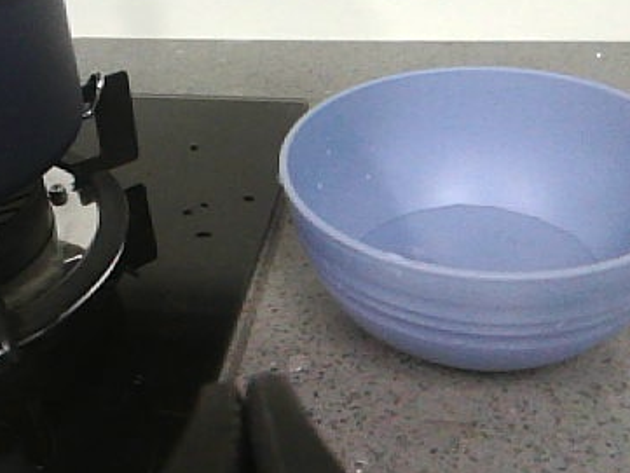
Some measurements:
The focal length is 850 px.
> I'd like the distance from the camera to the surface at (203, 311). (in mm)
Approximately 353 millimetres
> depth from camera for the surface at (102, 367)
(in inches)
Approximately 12.9 inches
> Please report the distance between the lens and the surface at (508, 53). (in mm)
Approximately 557 millimetres
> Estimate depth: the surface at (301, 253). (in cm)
Approximately 39.7 centimetres
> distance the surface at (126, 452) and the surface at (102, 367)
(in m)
Approximately 0.045 metres
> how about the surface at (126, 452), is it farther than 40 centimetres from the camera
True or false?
False
